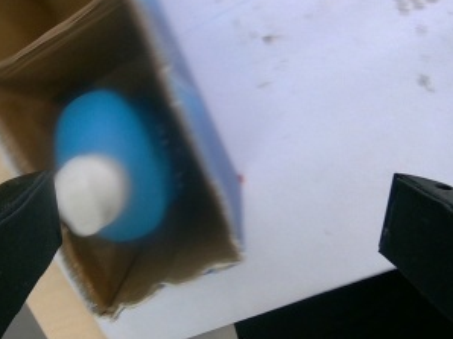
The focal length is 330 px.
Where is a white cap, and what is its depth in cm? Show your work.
Location: (91, 195)
Edges: (64, 165), (116, 217)
Size in pixels = sqrt((116 - 64)^2 + (217 - 165)^2) = 74 px
Real size: about 3.4 cm
Distance = focal length * real size / size in pixels = 330 * 3.4 / 74 = 15.2 cm
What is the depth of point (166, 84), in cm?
16.7
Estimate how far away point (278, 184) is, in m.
0.331
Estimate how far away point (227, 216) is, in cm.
17.8
